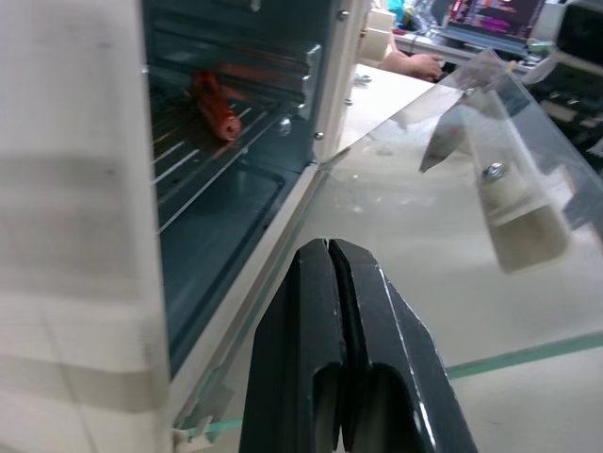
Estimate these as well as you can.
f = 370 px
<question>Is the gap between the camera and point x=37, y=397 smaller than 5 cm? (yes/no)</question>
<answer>no</answer>
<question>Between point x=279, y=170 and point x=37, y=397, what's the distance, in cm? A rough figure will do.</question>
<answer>27 cm</answer>
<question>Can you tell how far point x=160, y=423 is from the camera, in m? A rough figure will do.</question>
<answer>0.11 m</answer>
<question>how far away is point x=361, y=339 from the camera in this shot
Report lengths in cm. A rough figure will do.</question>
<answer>6 cm</answer>
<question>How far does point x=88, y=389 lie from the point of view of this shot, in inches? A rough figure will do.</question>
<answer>4 in</answer>
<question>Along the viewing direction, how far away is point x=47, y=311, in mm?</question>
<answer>84 mm</answer>
